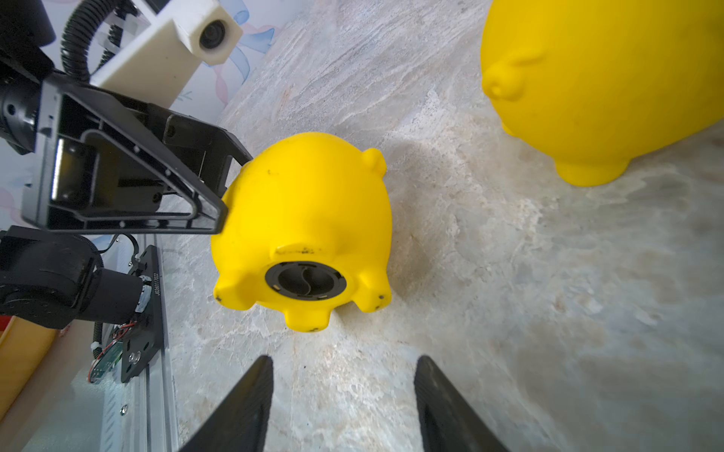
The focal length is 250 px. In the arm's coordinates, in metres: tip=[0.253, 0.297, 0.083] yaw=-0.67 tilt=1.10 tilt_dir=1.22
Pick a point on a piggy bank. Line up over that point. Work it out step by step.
Piggy bank: pixel (300, 248)
Going straight down, the gripper lands at: (412, 377)
Gap right in the picture: about -0.014 m
Gap up in the picture: about 0.043 m
Picture right, in the arm's axes = (cos(yaw), sin(yaw)) = (cos(-0.67), sin(-0.67)) = (0.784, -0.621)
Picture up, in the arm's axes = (-sin(yaw), cos(yaw)) = (0.621, 0.784)
Move = gap right * picture right + gap up * picture up = -0.014 * (0.784, -0.621) + 0.043 * (0.621, 0.784) = (0.016, 0.042) m
Goal = tip + move = (0.253, 0.297) + (0.016, 0.042) = (0.269, 0.339) m
Distance to move = sqrt(0.016^2 + 0.042^2) = 0.045 m
Already lined up (within 0.02 m)? 0.045 >= 0.02, so no
